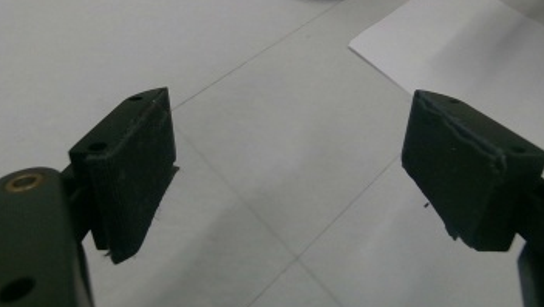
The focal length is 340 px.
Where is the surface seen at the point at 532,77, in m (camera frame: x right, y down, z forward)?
(0.142, -0.041, 0.182)

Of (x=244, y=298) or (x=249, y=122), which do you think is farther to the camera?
(x=249, y=122)

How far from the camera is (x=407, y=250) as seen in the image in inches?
5.32

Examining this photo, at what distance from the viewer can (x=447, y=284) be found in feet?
0.425

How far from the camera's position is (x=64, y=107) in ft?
0.528

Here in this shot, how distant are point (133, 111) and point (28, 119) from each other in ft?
0.354

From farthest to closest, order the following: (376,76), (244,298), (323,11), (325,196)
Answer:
1. (323,11)
2. (376,76)
3. (325,196)
4. (244,298)

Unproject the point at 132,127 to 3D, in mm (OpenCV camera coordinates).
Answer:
(-33, -6, 78)

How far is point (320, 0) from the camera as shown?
0.680 feet

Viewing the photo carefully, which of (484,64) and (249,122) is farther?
(484,64)

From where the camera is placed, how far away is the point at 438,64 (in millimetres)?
184

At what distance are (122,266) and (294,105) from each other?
10.4cm

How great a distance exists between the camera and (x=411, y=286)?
129mm

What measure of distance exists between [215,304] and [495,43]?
0.204 meters

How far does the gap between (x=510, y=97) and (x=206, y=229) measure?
167 mm

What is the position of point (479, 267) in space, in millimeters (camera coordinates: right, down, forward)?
(81, 45, 133)

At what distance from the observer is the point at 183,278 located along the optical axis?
0.413ft

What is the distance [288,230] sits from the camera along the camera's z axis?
0.137 meters

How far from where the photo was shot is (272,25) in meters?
0.195

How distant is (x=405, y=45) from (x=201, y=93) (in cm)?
11.9

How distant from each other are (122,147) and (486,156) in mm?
74

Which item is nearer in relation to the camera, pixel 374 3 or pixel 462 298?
pixel 462 298

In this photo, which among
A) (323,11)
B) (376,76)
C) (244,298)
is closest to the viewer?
(244,298)
